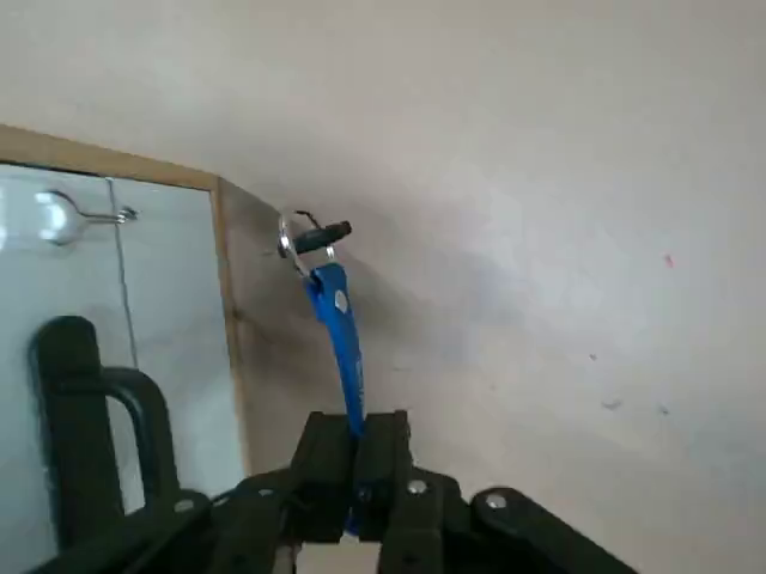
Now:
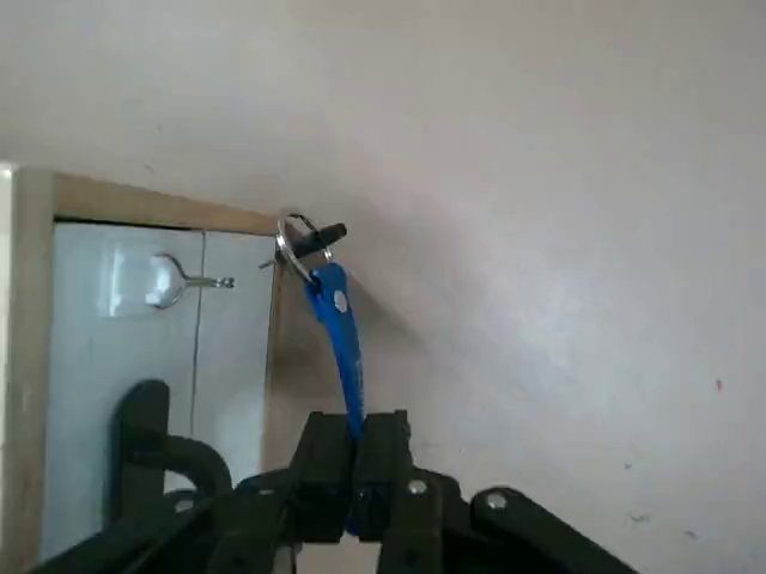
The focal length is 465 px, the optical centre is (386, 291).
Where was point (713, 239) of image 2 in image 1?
[640, 114]
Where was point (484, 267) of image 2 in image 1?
[417, 183]
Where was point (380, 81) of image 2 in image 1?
[281, 14]
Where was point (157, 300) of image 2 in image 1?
[53, 236]
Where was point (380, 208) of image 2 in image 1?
[305, 143]
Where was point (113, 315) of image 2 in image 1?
[3, 249]
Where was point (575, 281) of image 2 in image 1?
[509, 181]
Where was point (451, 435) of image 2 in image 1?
[415, 355]
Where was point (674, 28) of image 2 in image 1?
out of view
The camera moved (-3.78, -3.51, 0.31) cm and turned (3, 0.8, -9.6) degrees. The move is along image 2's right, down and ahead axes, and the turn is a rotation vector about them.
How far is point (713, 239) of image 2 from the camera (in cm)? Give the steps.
Match in image 1: (640, 114)
Lens distortion: small
With the camera's turn undone = (640, 114) rotated by (-3, -0.8, 9.6) degrees = (651, 185)
Disparity in x = 651 − 713 = -62 px
Pixels from centre = 651 − 386 = 265 px
Depth = (focal length × move right − pixels from centre × move ahead) / disparity = (465 × (-3.78) − 265 × 0.31) / (-62) = (-1757.7 − 82.15) / (-62) = -1839.85 / (-62) = 29.7 cm
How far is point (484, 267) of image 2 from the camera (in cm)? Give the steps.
Match in image 1: (417, 183)
Lens distortion: small
With the camera's turn undone = (417, 183) rotated by (-3, -0.8, 9.6) degrees = (426, 214)
Disparity in x = 426 − 484 = -58 px
Pixels from centre = 426 − 386 = 40 px
Depth = (focal length × move right − pixels from centre × move ahead) / disparity = (465 × (-3.78) − 40 × 0.31) / (-58) = (-1757.7 − 12.4) / (-58) = -1770.1 / (-58) = 30.5 cm
